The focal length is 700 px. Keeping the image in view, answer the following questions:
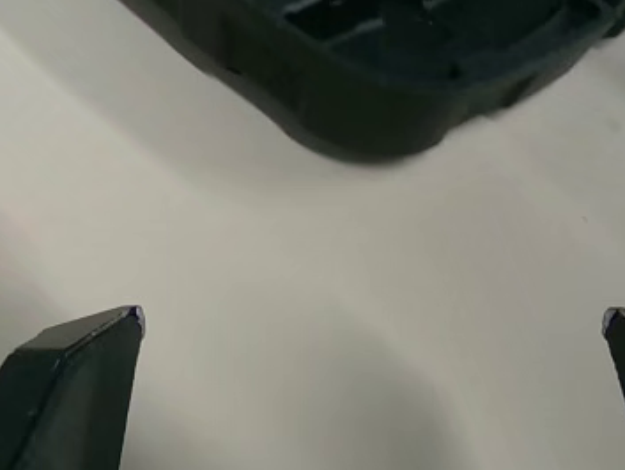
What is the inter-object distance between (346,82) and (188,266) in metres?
0.058

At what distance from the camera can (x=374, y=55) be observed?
0.202 meters

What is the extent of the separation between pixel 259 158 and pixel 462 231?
0.054 metres

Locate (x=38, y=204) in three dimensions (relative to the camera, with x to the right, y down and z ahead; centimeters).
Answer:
(-5.8, -0.6, 14.9)

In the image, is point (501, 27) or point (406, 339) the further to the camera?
point (501, 27)

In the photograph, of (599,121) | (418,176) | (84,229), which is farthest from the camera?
(599,121)

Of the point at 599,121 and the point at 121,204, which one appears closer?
the point at 121,204

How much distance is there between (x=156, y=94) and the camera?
0.178 meters

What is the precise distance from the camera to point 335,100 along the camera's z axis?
173 millimetres

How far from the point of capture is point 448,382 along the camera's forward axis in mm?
146

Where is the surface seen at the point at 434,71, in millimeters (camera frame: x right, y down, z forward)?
(35, -46, 204)

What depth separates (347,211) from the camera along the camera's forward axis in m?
0.171

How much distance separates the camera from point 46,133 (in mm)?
161

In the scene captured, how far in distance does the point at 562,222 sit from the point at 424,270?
4.9 cm

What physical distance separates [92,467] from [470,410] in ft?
0.285

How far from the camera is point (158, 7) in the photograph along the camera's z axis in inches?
7.85

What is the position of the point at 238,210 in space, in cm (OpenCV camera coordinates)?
(-1.7, -0.5, 16.2)

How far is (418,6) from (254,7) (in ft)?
0.248

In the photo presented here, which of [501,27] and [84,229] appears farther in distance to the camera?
[501,27]

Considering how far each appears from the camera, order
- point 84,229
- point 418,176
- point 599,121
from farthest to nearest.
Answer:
point 599,121 → point 418,176 → point 84,229

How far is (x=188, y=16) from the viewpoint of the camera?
0.185 metres

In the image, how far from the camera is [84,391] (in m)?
0.077

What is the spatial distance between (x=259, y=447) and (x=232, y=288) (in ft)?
0.118
